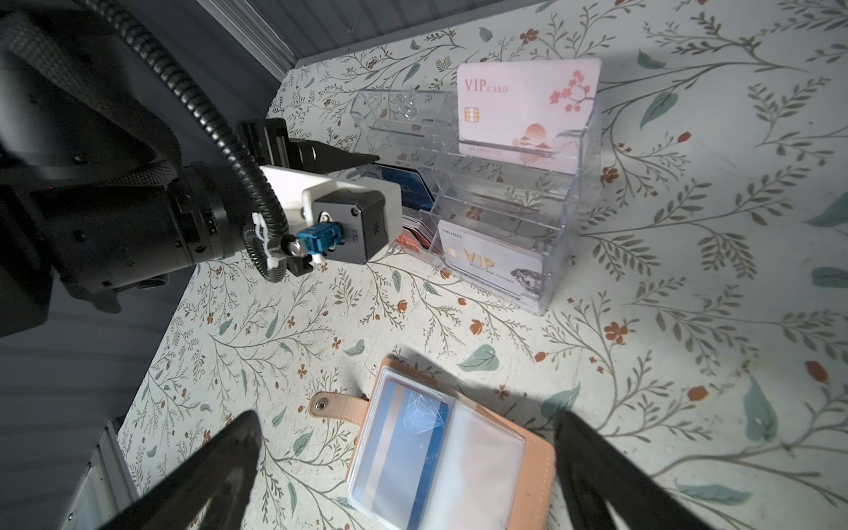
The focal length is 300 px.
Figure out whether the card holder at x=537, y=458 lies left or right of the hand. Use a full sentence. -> Aligning the TCP with the card holder at x=537, y=458 requires a shift to the right.
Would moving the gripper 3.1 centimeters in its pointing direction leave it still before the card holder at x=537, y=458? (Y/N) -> Y
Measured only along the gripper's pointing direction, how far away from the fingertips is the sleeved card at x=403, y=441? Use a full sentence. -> Looking down the gripper's axis, the fingertips are behind the sleeved card at x=403, y=441 by 8.4 centimeters.
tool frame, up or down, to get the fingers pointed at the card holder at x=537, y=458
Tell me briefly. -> It's down in the gripper's frame.
